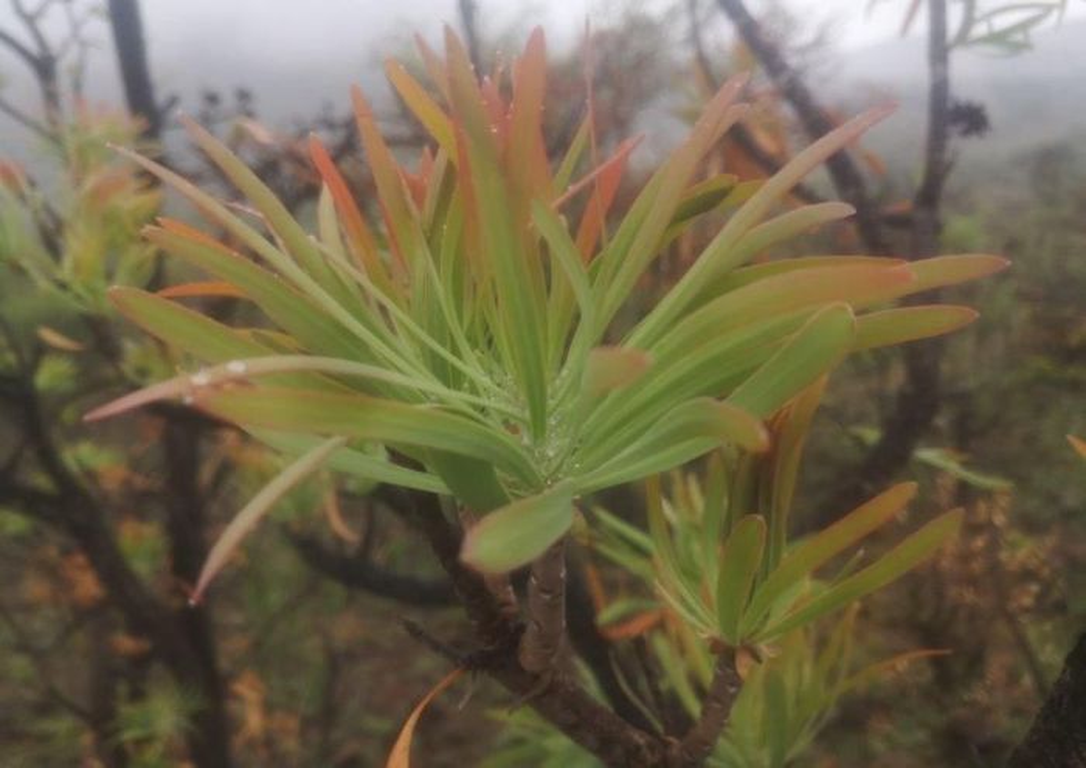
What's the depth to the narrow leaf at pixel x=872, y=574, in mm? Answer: 392
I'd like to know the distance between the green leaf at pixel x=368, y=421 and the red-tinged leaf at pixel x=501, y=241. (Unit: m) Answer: 0.058
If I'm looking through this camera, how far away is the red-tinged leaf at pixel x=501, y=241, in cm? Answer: 33.5
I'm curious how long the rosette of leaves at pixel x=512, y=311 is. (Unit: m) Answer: 0.209
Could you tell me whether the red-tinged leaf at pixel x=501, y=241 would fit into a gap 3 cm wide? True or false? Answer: true
